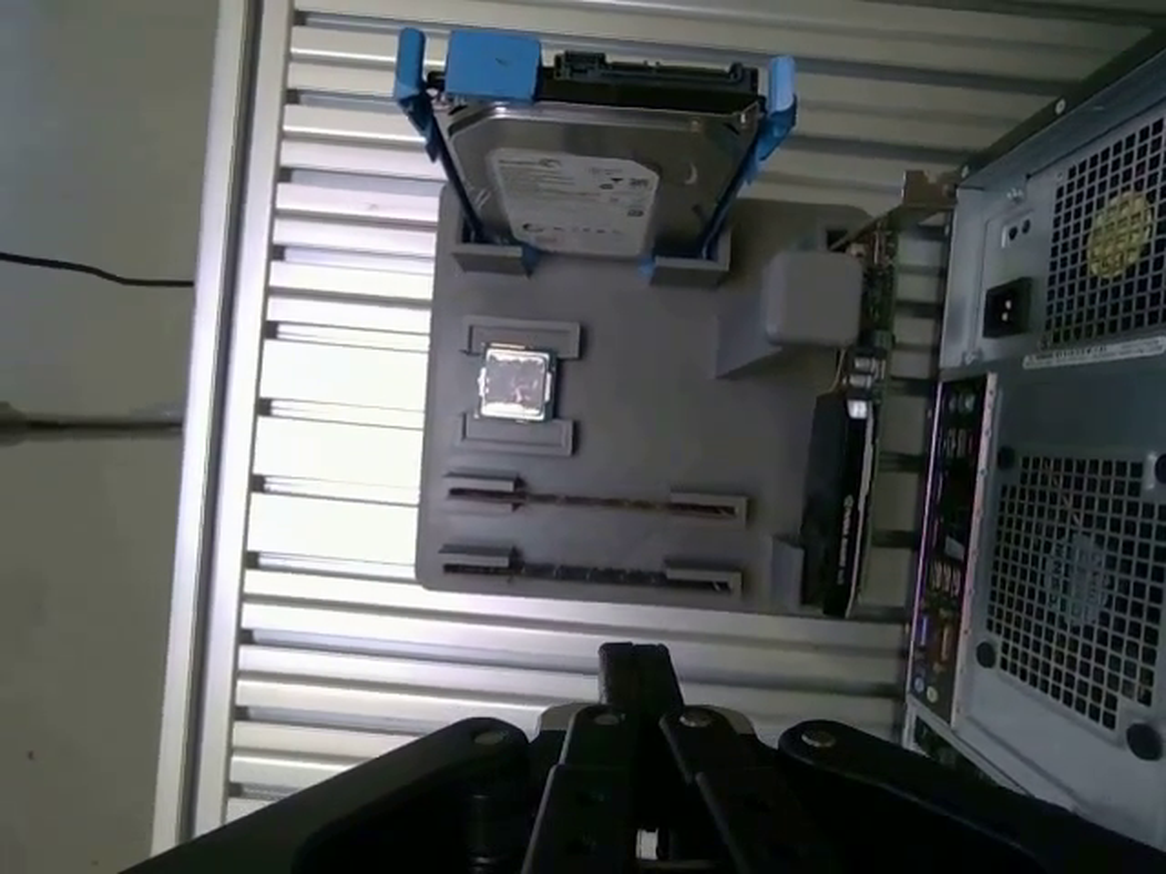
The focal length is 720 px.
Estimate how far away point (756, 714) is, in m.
0.367
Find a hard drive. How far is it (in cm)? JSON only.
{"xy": [593, 155], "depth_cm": 23.8}
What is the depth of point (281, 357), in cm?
36.5
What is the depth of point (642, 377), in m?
0.358
